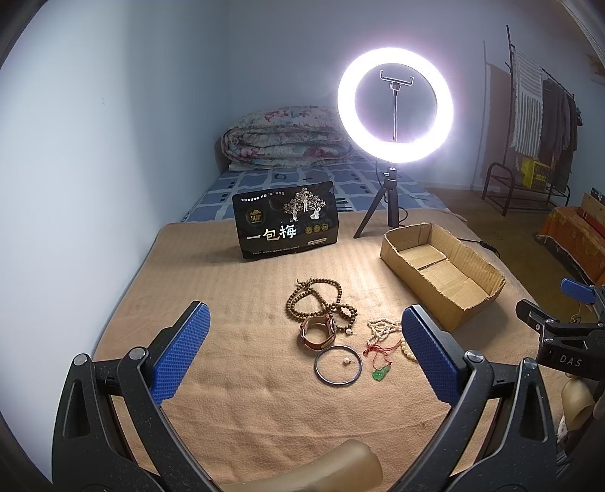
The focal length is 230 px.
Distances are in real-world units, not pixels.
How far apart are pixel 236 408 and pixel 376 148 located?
1.745ft

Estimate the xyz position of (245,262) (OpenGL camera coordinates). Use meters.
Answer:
(-0.132, -0.053, -0.524)

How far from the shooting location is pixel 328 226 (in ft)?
1.792

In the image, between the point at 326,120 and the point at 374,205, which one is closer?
the point at 374,205

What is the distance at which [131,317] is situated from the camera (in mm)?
363

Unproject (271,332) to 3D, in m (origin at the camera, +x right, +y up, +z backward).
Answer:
(-0.053, -0.155, -0.362)

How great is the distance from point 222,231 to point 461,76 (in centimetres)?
220.2

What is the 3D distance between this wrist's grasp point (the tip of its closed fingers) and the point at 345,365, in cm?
24.0

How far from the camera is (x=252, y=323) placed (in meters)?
0.378

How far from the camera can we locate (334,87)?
4.497 ft

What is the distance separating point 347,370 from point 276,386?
0.104 metres

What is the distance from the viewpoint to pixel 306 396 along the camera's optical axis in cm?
26.5

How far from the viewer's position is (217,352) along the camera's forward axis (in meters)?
0.324

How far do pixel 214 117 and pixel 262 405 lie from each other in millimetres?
1269

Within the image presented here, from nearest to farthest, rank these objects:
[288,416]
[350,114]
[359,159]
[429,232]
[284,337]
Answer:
[288,416] → [284,337] → [350,114] → [429,232] → [359,159]

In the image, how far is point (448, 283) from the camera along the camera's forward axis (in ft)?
1.383

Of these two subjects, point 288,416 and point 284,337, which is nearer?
point 288,416

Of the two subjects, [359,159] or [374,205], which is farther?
[359,159]

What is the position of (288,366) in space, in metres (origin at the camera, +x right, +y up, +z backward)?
(-0.021, -0.188, -0.307)

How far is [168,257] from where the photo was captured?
1.746ft

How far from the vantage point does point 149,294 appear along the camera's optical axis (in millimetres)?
420

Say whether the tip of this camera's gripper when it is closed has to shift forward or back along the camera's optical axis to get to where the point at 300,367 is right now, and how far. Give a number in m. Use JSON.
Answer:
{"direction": "forward", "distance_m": 0.175}

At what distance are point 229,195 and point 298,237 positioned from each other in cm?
51.7

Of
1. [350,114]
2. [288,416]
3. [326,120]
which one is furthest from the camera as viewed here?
[326,120]

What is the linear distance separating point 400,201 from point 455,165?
4.952 feet

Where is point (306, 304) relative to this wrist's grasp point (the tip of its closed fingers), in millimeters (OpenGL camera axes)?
(6, -83, -284)

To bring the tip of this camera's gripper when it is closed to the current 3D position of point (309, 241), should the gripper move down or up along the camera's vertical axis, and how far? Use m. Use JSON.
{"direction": "up", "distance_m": 0.029}
